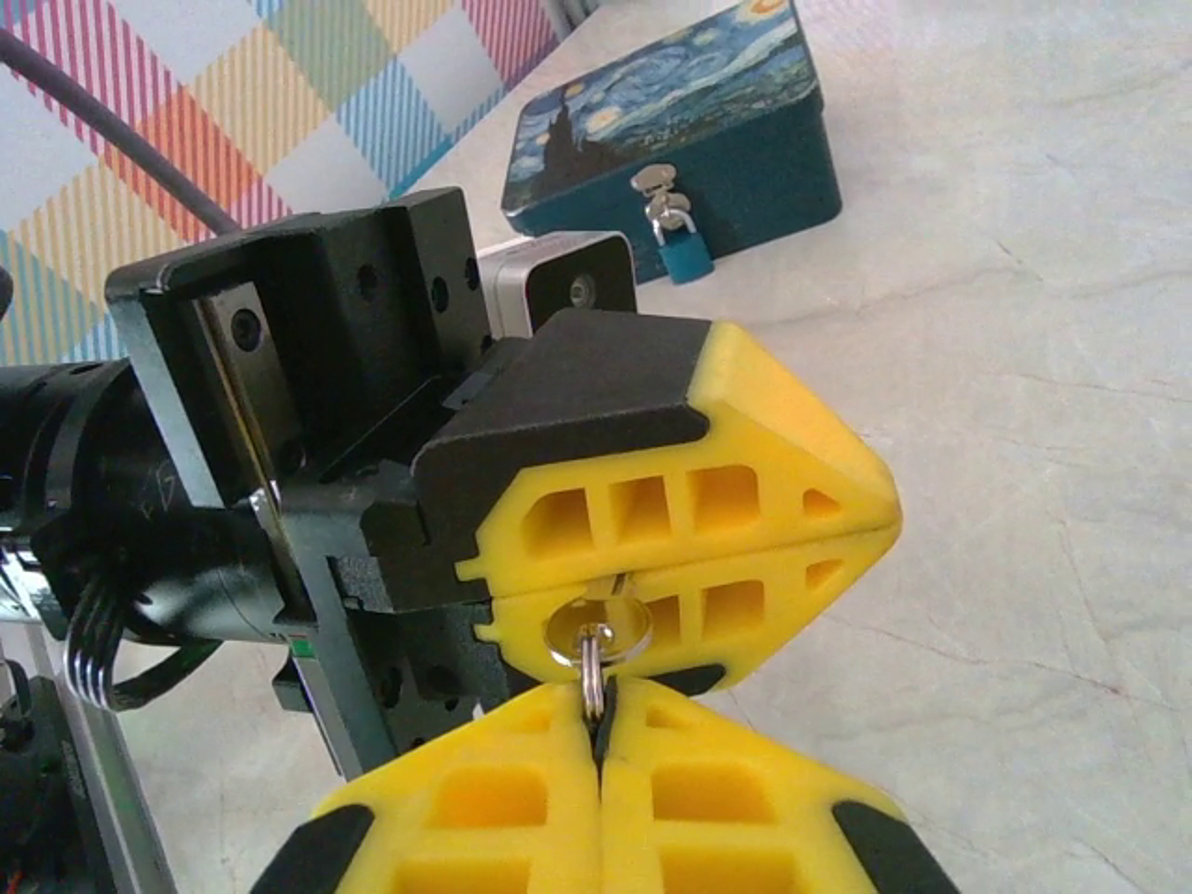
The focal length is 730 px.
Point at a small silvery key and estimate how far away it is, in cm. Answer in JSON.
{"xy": [596, 628], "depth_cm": 10.7}
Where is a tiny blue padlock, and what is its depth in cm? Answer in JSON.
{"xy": [684, 254], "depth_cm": 39.9}
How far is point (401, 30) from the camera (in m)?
0.678
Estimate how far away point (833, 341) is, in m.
0.340
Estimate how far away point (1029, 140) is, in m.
0.361
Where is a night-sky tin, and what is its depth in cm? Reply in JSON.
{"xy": [708, 114], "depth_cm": 36.4}
